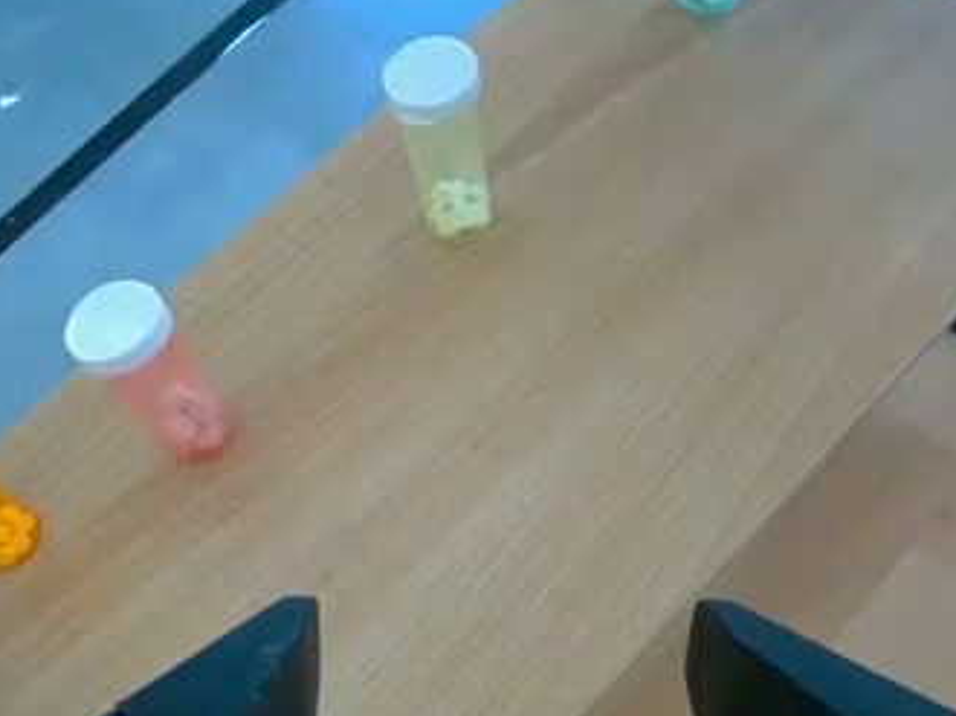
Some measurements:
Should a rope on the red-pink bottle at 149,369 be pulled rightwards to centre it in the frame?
yes
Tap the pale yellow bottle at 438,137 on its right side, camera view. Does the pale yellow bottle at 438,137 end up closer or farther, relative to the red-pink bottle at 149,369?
closer
